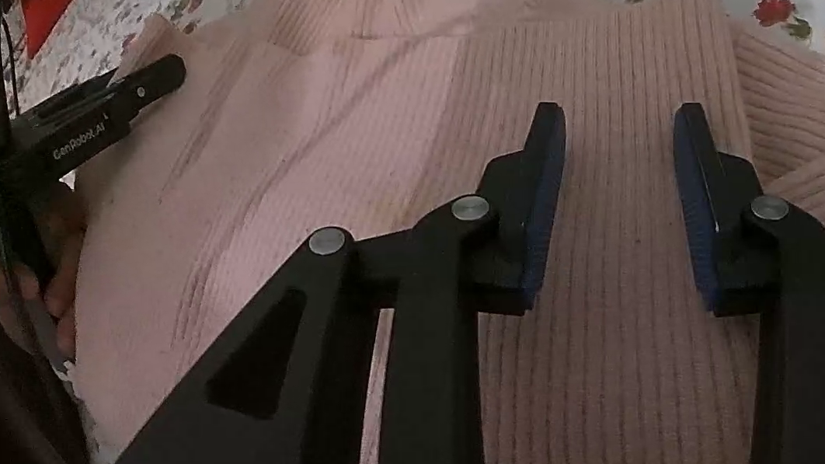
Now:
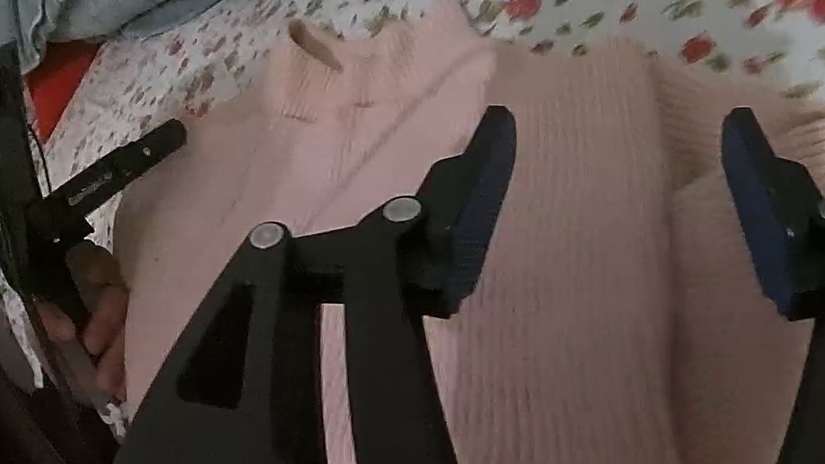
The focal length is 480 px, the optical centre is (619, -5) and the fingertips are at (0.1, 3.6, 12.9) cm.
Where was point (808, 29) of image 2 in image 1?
out of view
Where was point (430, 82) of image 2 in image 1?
[448, 17]
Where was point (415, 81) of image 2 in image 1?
[431, 14]
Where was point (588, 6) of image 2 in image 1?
out of view
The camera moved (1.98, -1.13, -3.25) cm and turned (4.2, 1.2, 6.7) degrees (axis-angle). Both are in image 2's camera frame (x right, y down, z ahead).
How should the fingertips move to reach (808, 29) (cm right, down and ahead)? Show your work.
Same point in image 1: out of view, so can't triangulate
Estimated depth ≈ 18.6 cm
Right of the camera ≈ 7.7 cm
Down from the camera ≈ 1.4 cm
Offset = (right, down, depth) - fingertips = (7.7, 1.4, 18.6) - (0.1, 3.6, 12.9) = (7.6, -2.2, 5.7) cm
Between the fingers? no
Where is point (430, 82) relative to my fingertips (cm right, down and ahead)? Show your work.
Same point in image 1: (448, 17)
Lens distortion: too large to triangulate
Estimated depth ≈ 19.8 cm
Right of the camera ≈ -8.4 cm
Down from the camera ≈ 3.9 cm
Offset = (right, down, depth) - fingertips = (-8.4, 3.9, 19.8) - (0.1, 3.6, 12.9) = (-8.5, 0.3, 6.9) cm
Between the fingers? no
